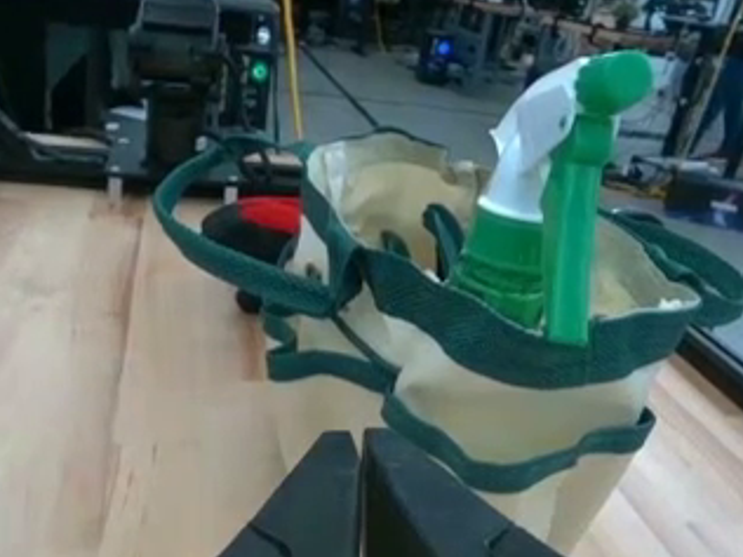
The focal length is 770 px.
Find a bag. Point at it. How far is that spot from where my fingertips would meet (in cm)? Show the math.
Where the fingertips would meet: pixel (364, 460), depth ≈ 10.9 cm
Bag: pixel (520, 407), depth ≈ 23.1 cm
Forward = object depth - fingertip depth = 23.1 - 10.9 = 12.2 cm
Right of the fingertips ≈ 5.9 cm
Down from the fingertips ≈ 0.5 cm
Total distance = √(forward² + right² + down²) = √(12.2² + 5.9² + 0.5²) = 13.6 cm
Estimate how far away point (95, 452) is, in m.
0.37
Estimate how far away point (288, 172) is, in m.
0.75
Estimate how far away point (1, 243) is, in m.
0.58
